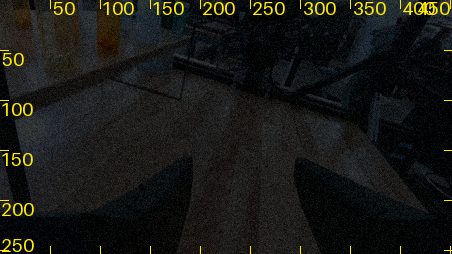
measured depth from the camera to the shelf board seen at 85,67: 20 centimeters
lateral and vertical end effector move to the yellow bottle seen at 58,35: left by 14 centimeters, up by 6 centimeters
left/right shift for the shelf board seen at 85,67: left by 14 centimeters
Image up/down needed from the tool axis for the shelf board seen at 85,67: up
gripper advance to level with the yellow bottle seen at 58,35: 9 centimeters
